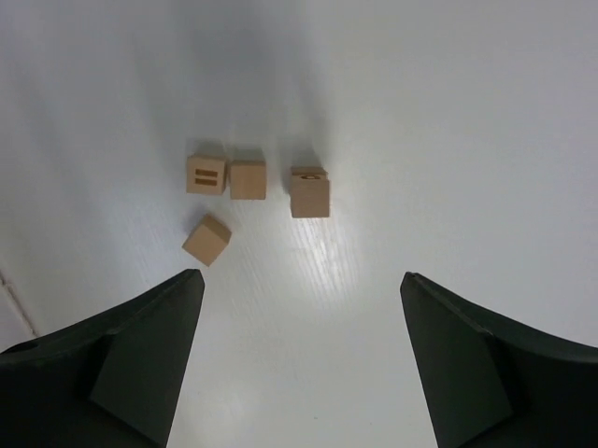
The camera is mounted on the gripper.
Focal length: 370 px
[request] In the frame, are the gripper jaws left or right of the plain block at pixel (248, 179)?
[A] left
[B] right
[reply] [B]
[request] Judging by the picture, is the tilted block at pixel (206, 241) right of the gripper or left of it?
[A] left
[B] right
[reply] [A]
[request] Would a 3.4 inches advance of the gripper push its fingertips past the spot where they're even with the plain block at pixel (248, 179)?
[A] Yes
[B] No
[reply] [B]
